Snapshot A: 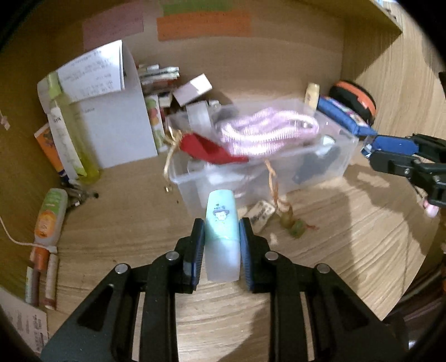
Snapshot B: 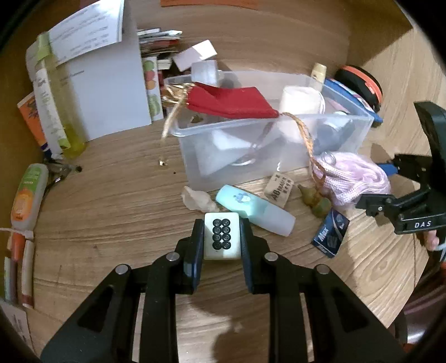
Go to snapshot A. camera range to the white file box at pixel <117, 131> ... 10 inches
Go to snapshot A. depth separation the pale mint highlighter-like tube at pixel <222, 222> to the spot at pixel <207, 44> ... 7 inches
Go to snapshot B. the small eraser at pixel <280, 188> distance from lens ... 6 inches
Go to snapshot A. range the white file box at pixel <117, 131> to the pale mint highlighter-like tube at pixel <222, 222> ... 10 inches
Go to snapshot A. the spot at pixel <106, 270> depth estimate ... 6 inches
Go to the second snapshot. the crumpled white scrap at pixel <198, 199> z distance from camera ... 6 inches
